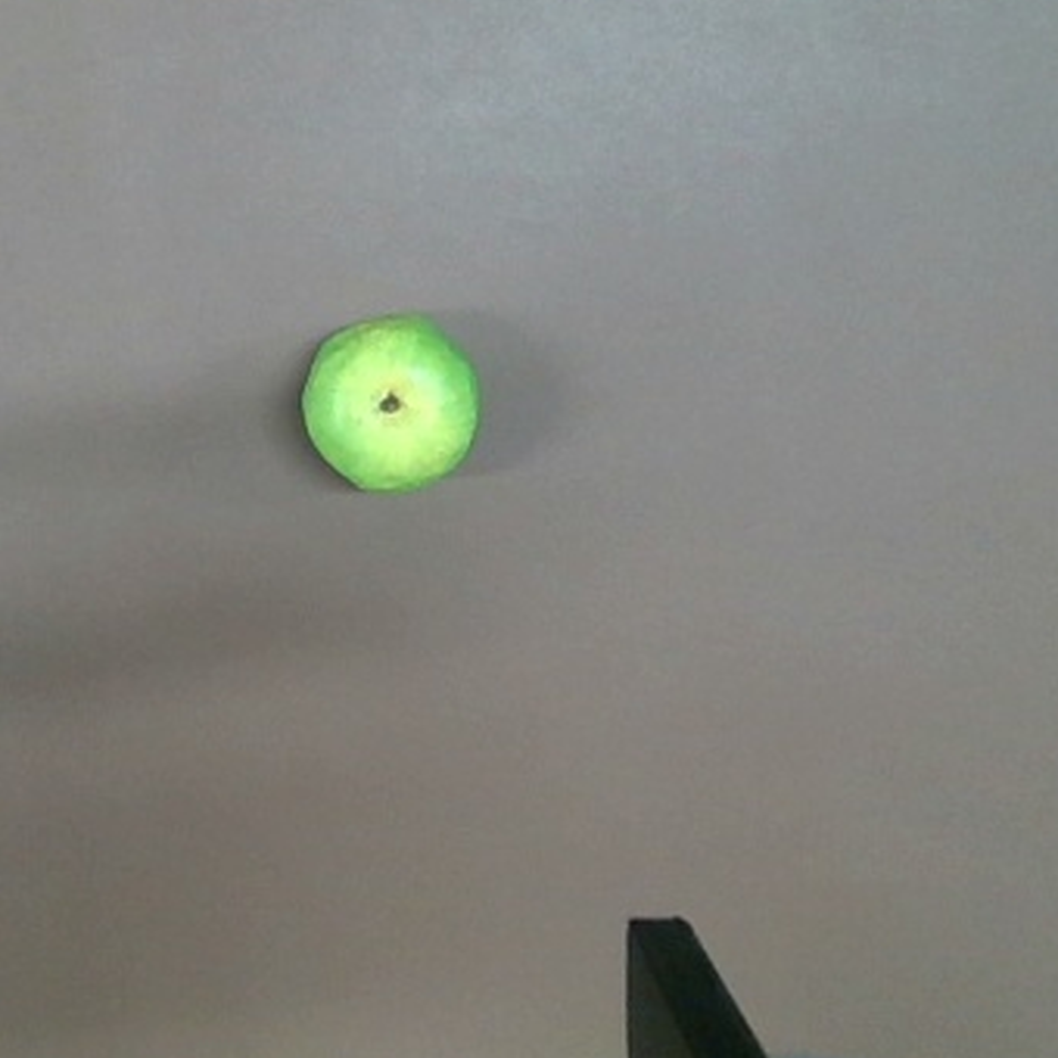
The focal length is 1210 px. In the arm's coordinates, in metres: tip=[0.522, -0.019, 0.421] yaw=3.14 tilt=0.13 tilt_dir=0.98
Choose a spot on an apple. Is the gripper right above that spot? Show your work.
Apple: at (393, 406)
Spot straight below the gripper: (378, 459)
Gap right in the image ≈ 0.006 m
Gap up in the image ≈ 0.023 m
Image right, in the arm's axes = (cos(yaw), sin(yaw)) = (cos(3.14), sin(3.14)) = (-1.000, 0.002)
Image up, in the arm's axes = (-sin(yaw), cos(yaw)) = (-0.002, -1.000)
Move = gap right × image right + gap up × image up = 0.006 × (-1.000, 0.002) + 0.023 × (-0.002, -1.000) = (-0.006, -0.023) m
Goal = tip + move = (0.522, -0.019) + (-0.006, -0.023) = (0.516, -0.042) m
Distance to move = √((-0.006)² + (-0.023)²) = 0.024 m
Lined up (within 0.02 m)? 0.024 ≥ 0.02, so no
